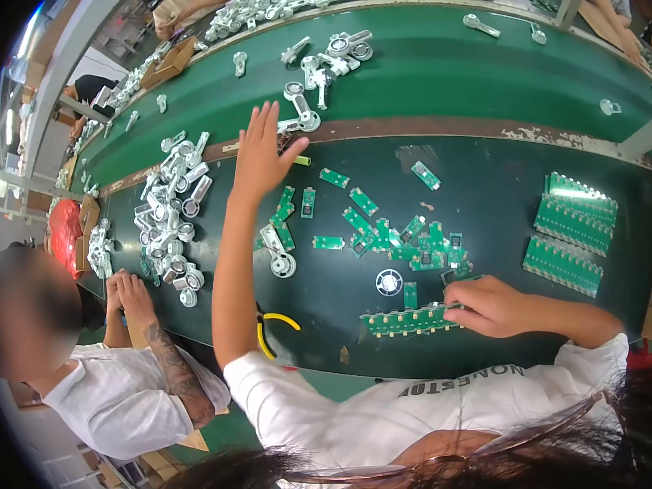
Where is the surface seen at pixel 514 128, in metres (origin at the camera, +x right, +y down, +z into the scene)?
(0.317, -0.199, 0.305)

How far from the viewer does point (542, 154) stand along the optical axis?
0.937 feet

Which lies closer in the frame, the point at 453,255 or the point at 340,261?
the point at 453,255

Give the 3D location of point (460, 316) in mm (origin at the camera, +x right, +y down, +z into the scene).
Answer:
(144, 80, 236)

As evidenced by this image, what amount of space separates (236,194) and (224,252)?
0.268 ft

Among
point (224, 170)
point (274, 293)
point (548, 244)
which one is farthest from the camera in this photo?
point (224, 170)

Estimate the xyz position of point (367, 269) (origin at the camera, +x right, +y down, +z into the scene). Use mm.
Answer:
(62, 37, 374)

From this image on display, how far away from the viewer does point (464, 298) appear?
0.232 metres

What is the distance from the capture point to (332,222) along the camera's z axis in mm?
399

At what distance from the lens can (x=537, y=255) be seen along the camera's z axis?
11.07 inches

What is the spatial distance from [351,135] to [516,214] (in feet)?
0.994

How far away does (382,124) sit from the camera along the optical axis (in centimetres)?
38.5

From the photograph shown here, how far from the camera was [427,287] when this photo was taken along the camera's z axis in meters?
0.345

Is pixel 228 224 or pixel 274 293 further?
pixel 274 293

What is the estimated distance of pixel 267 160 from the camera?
33.6cm

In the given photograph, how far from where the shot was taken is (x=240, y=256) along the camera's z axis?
0.323 metres

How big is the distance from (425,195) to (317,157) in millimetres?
192

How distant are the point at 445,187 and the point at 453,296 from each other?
7.19 inches

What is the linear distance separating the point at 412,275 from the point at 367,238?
8.7 centimetres

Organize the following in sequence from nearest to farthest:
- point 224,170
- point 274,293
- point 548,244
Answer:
point 548,244, point 274,293, point 224,170

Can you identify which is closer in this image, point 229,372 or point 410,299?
point 229,372

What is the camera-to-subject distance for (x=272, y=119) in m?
0.348

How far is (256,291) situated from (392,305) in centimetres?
24.1
